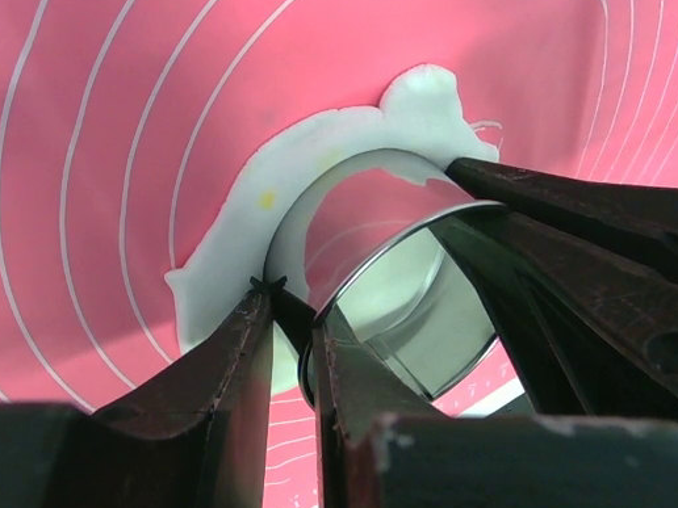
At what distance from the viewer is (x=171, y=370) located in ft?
0.298

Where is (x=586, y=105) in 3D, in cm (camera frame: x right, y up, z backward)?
(7.5, 4.5, -17.3)

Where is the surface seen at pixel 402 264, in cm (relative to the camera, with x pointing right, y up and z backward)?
(1.8, -0.3, -16.6)

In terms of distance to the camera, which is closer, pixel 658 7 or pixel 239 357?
pixel 239 357

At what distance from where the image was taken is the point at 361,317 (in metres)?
0.169

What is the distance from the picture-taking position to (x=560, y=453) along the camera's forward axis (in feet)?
0.106

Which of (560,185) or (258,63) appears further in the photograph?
(560,185)

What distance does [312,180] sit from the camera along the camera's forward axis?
5.35 inches

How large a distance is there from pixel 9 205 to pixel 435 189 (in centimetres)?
9.0

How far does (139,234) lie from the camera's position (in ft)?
0.389

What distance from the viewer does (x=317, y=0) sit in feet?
0.349

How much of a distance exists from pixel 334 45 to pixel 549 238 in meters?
0.061

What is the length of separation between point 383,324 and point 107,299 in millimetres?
84

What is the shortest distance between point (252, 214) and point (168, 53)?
44 millimetres

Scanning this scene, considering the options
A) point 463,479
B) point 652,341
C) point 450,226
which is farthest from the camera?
point 450,226

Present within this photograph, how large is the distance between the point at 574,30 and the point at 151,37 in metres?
0.111

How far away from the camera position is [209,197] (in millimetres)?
122

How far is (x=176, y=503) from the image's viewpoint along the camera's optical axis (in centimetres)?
5.4

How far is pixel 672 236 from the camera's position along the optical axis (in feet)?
0.362

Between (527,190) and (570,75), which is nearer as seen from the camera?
(527,190)

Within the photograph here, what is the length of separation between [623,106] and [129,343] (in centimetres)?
16.5

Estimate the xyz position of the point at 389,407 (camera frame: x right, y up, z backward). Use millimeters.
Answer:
(7, -21, -78)

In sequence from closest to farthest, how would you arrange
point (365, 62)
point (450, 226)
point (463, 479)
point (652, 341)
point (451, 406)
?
point (463, 479), point (652, 341), point (365, 62), point (450, 226), point (451, 406)
